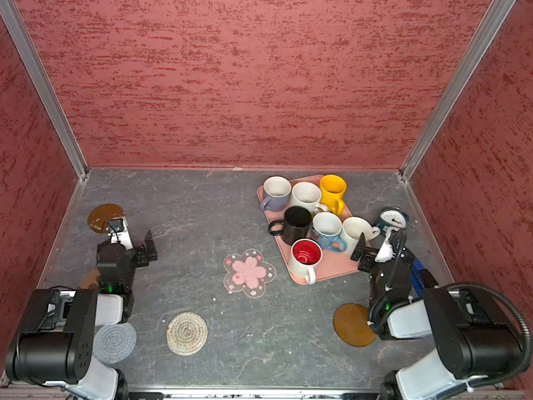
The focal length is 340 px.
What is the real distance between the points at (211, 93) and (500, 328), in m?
0.860
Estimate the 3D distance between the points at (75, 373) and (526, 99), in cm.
104.2
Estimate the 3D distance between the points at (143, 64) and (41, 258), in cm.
65.4
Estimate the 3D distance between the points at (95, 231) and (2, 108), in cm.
42.1
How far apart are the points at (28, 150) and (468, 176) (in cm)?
124.0
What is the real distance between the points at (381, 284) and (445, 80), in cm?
67.1
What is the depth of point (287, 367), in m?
0.821
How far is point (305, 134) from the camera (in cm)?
113.9
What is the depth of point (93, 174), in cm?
123.5
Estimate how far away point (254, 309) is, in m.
0.914
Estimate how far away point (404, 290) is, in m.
0.697
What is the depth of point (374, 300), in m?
0.769
